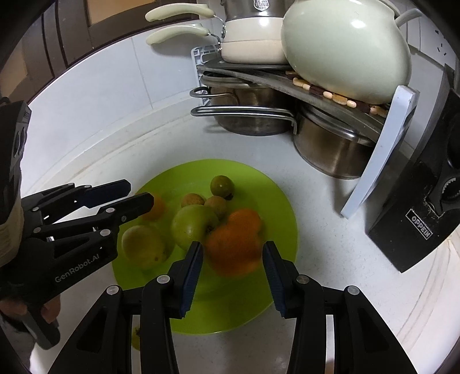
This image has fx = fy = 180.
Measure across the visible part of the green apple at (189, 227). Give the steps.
True size ≈ 4.7 cm
Endpoints: (176, 243), (208, 206)
Size in the image = √((208 − 176)² + (243 − 206)²) = 49 px
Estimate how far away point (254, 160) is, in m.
0.273
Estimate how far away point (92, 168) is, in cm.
32.3
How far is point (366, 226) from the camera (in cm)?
18.1
